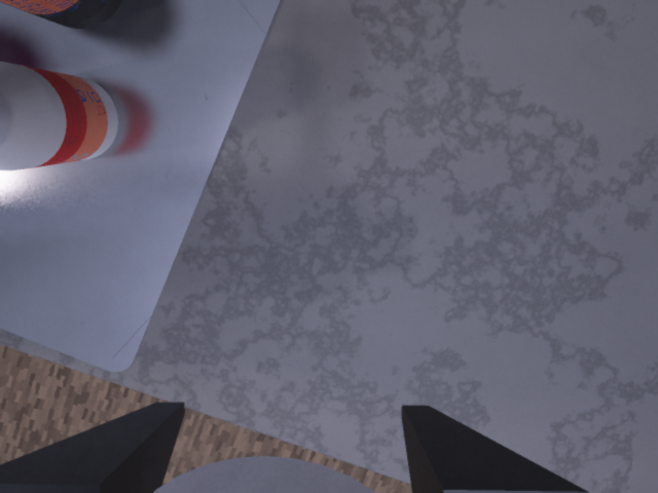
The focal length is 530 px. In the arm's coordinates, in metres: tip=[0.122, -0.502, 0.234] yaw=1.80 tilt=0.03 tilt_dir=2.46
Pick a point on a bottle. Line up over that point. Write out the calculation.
Bottle: pixel (51, 118)
Where the gripper would land: (306, 257)
Gap right in the image ≈ -0.107 m
Gap up in the image ≈ 0.079 m
Image right, in the arm's axes = (cos(yaw), sin(yaw)) = (cos(1.80), sin(1.80)) = (-0.227, 0.974)
Image up, in the arm's axes = (-sin(yaw), cos(yaw)) = (-0.974, -0.227)
Move = gap right × image right + gap up × image up = -0.107 × (-0.227, 0.974) + 0.079 × (-0.974, -0.227) = (-0.053, -0.122) m
Goal = tip + move = (0.122, -0.502) + (-0.053, -0.122) = (0.069, -0.624) m
Distance to move = √((-0.053)² + (-0.122)²) = 0.133 m
Lined up already (within 0.02 m)? 0.133 ≥ 0.02, so no
